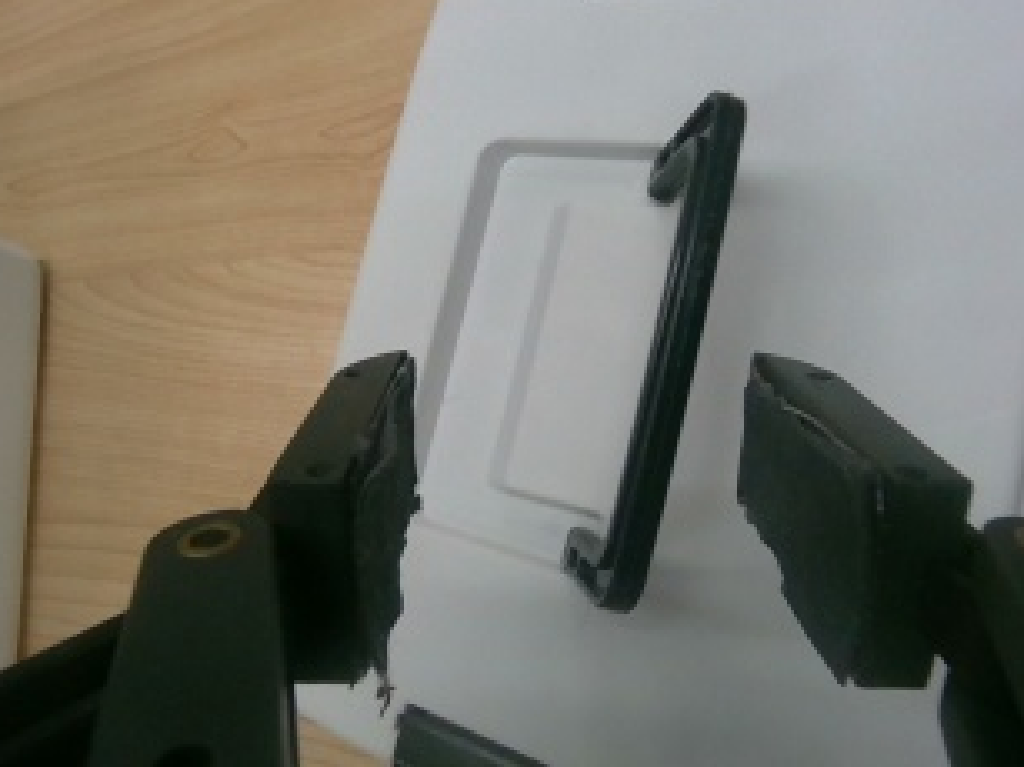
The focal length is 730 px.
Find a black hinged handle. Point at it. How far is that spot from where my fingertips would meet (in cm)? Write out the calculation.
Where the fingertips would meet: pixel (573, 408), depth ≈ 11.2 cm
Black hinged handle: pixel (668, 358), depth ≈ 13.8 cm
Ahead = object depth - fingertip depth = 13.8 - 11.2 = 2.6 cm
Right of the fingertips ≈ 2.0 cm
Down from the fingertips ≈ -0.8 cm
Distance = √(ahead² + right² + down²) = √(2.6² + 2.0² + (-0.8)²) = 3.4 cm
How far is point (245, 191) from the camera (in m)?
0.286
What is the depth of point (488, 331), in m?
0.206
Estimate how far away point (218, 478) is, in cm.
26.4
